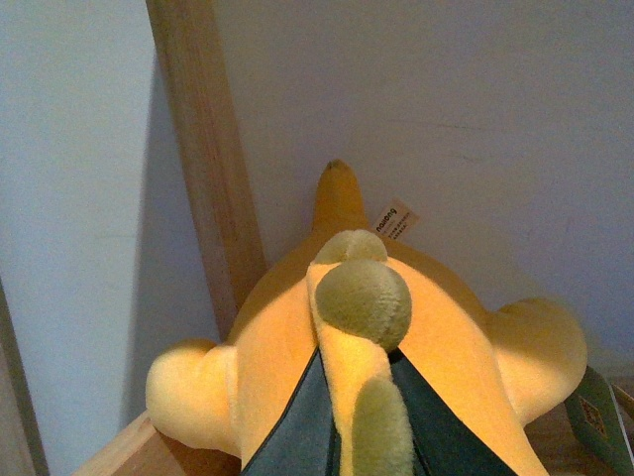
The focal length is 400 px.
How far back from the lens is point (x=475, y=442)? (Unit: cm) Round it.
6 cm
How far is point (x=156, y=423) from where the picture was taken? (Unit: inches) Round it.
6 in
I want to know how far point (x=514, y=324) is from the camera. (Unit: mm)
167 mm
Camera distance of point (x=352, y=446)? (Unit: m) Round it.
0.06 m
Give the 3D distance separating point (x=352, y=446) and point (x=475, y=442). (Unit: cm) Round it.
2 cm
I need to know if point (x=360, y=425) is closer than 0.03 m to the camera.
no
